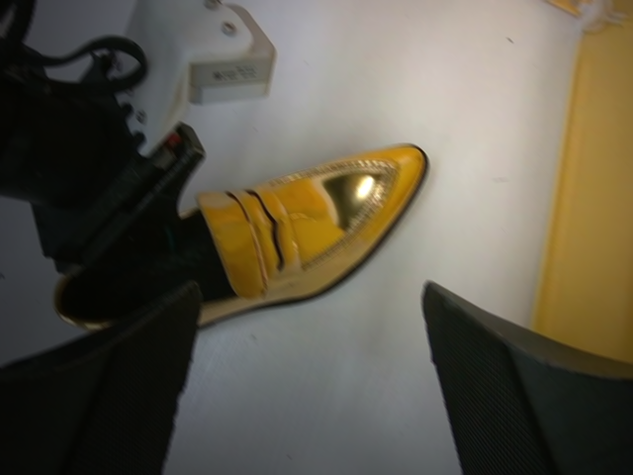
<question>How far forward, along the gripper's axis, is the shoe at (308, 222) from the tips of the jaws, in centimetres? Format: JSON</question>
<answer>{"answer_cm": 11.1}</answer>
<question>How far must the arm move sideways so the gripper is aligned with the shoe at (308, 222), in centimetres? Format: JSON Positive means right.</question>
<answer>{"right_cm": -0.2}</answer>
